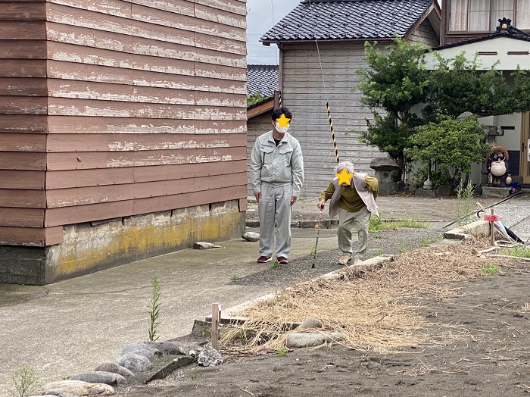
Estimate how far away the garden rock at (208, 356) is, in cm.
553.5
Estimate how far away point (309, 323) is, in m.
6.129
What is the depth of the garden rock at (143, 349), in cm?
564.5
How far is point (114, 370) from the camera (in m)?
5.219
